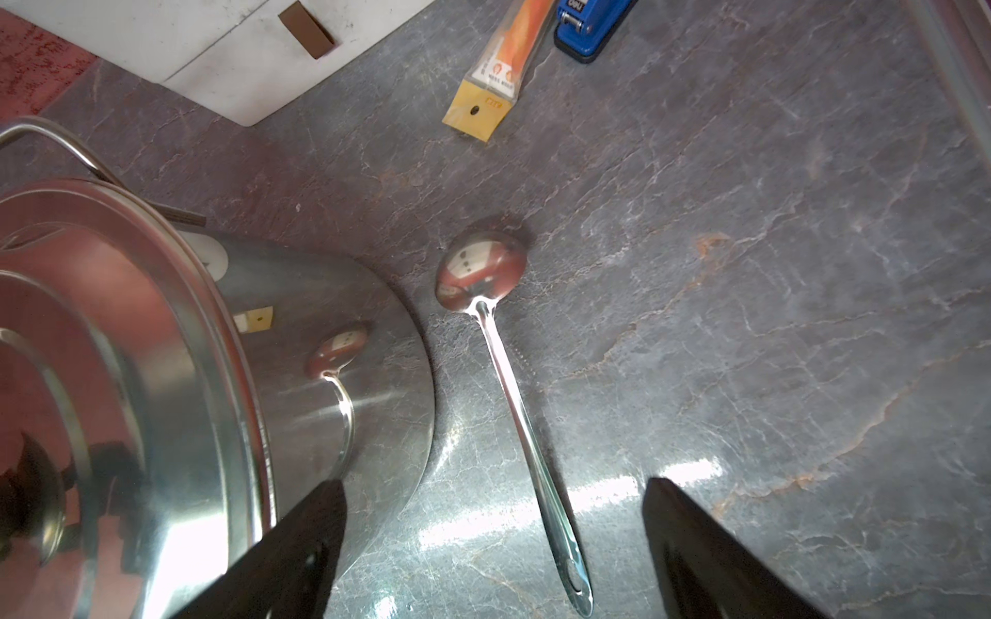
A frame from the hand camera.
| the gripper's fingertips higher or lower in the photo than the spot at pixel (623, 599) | higher |
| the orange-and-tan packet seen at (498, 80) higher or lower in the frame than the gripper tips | higher |
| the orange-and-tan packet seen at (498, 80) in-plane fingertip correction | right 4 mm; up 112 mm |
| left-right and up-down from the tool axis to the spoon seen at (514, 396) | right 17 mm; down 87 mm |
